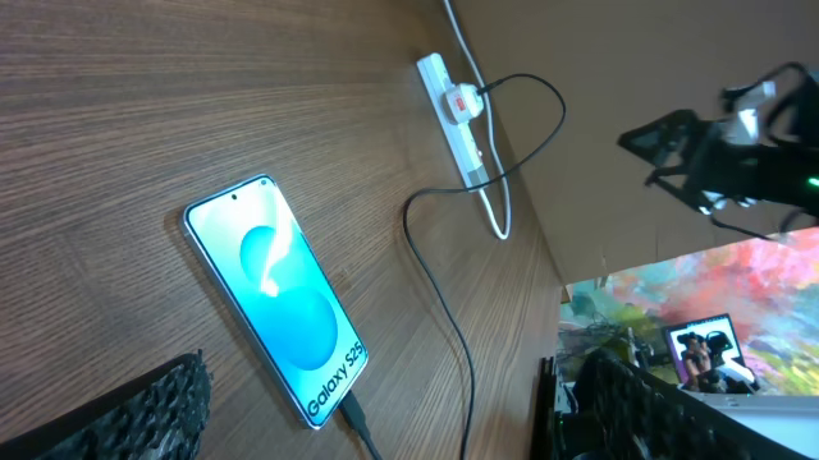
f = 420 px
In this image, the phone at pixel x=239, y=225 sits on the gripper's left.
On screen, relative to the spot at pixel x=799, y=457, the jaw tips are higher.
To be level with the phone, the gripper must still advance 14.0 centimeters.
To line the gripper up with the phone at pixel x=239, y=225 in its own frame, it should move 9.6 centimeters left and 2.7 centimeters down.
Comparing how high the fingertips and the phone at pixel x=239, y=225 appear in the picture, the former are lower.
